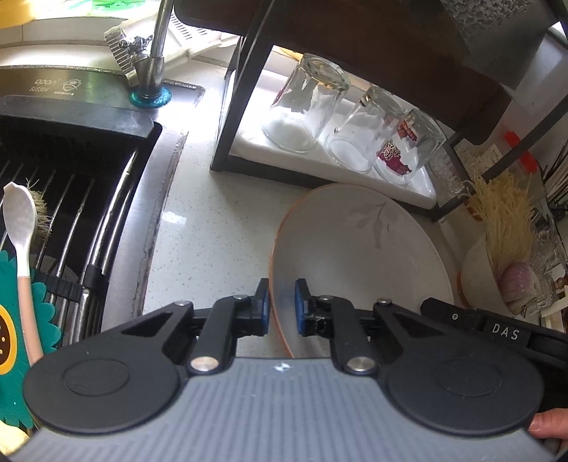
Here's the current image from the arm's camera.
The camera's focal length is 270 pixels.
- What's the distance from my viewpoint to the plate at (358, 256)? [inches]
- 8.5 inches
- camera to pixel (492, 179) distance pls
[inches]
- 9.3 inches
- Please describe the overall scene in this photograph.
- The photograph shows a light-coloured kitchen counter beside a sink that has a dark metal rack over it. A black gripper is at the bottom of the view, with a pale plate standing on edge just beyond its jaws. Clear drinking glasses are lined up on a white tray beneath a dark shelf, and assorted kitchen items are at the right.
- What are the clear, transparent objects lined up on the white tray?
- They are drinking glasses.
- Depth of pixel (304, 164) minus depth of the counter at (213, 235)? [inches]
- 1.8 inches
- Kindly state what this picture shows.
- The picture shows a black gripper at a pale plate on a kitchen counter, between a sink and a group of drinking glasses.
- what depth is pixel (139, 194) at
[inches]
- 6.9 inches
